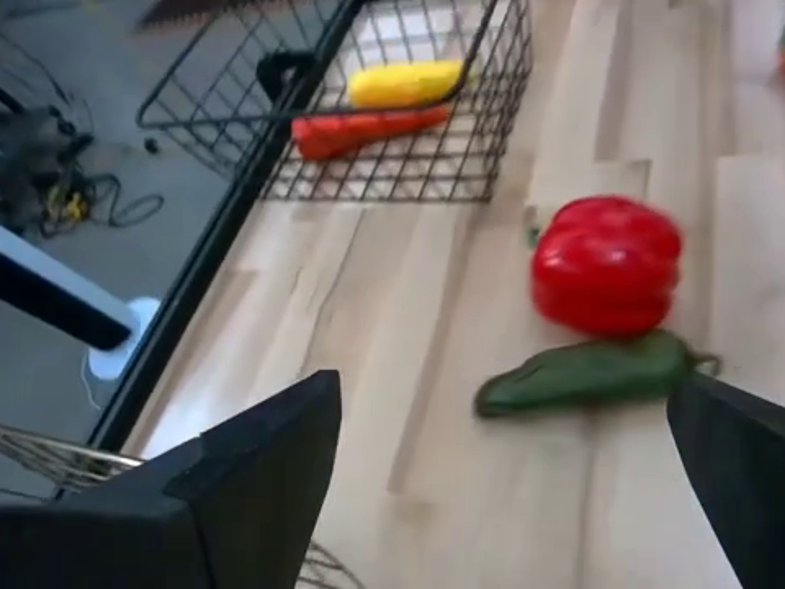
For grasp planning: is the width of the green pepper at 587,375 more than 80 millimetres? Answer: No.
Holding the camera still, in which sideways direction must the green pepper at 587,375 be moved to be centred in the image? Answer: Left.
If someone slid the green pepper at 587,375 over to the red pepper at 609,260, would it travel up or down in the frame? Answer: Up.
